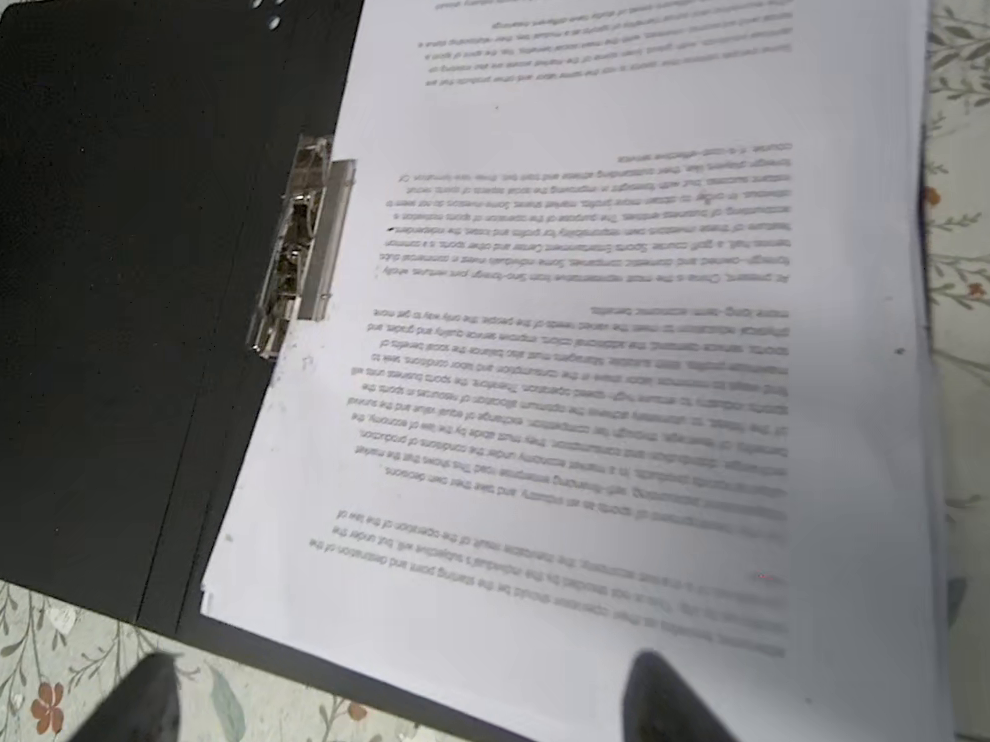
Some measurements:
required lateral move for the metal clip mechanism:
left
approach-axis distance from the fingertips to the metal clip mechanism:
19.3 centimeters
